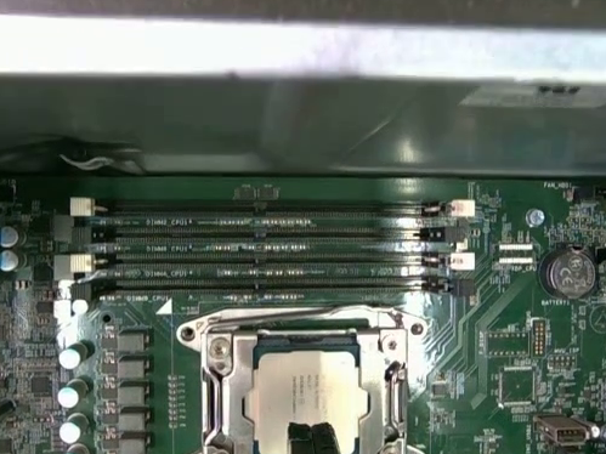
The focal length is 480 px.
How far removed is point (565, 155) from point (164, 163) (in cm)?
14.0

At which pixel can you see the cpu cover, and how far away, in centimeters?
[226,368], 18.8 centimeters

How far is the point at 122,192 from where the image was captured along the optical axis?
187 millimetres

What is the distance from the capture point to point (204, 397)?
18.4 centimetres

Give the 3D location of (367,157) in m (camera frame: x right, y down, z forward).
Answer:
(0.022, -0.024, 0.166)

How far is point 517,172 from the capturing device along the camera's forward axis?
196mm

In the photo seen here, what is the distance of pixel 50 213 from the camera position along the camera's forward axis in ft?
0.60

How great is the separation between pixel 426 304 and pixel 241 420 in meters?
0.09

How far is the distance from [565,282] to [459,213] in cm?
6.0

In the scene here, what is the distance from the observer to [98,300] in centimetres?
18.4

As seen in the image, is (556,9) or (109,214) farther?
(109,214)

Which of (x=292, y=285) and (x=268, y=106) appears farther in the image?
(x=292, y=285)

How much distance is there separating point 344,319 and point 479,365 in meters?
0.06

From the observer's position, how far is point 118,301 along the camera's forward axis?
0.19 meters

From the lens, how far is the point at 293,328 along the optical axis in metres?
0.19

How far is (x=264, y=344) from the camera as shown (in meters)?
0.19

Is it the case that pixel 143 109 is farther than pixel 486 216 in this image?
No

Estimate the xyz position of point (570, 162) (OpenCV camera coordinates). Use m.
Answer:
(0.095, -0.023, 0.176)
